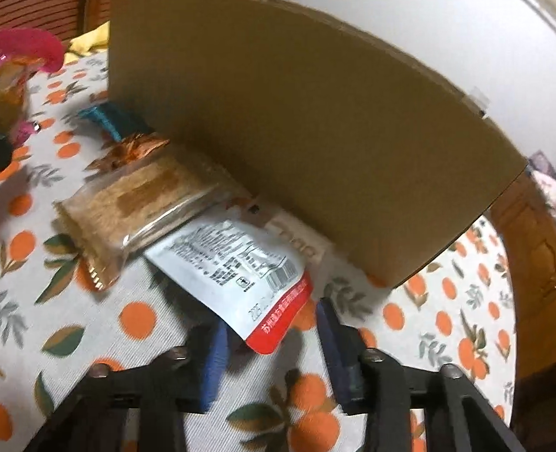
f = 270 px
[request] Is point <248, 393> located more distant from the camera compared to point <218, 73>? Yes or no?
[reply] No.
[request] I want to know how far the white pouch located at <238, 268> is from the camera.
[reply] Roughly 12.4 centimeters.
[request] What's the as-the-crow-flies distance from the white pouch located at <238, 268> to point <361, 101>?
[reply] Roughly 9.7 centimeters.
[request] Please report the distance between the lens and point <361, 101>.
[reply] Roughly 10.9 centimeters.
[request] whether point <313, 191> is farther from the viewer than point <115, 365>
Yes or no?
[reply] Yes.
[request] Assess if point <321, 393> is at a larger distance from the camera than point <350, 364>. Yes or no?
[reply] Yes.
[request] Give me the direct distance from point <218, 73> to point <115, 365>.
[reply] Roughly 16.3 centimeters.
